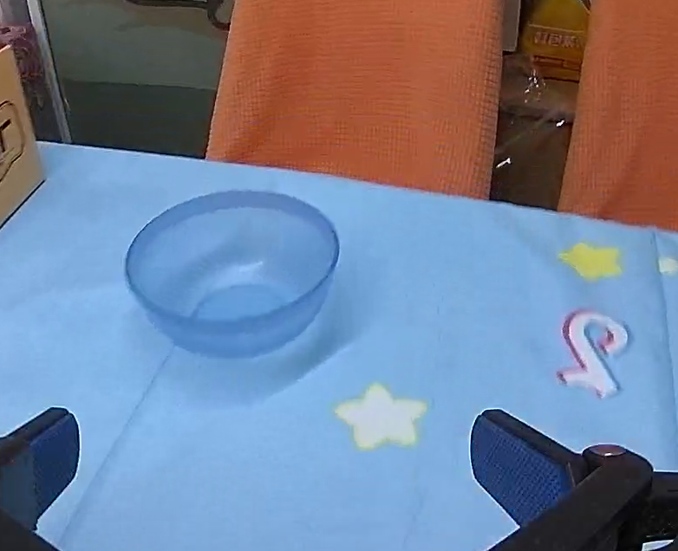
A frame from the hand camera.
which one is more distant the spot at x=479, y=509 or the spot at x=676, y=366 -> the spot at x=676, y=366
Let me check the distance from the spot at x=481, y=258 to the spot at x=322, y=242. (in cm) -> about 9.5 centimetres
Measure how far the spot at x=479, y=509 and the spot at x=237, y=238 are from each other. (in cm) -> about 18.9 centimetres
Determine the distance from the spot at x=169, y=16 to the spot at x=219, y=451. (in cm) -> about 138.4 centimetres
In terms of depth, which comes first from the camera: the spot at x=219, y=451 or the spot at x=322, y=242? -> the spot at x=219, y=451
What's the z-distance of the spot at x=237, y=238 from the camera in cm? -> about 34.3 centimetres
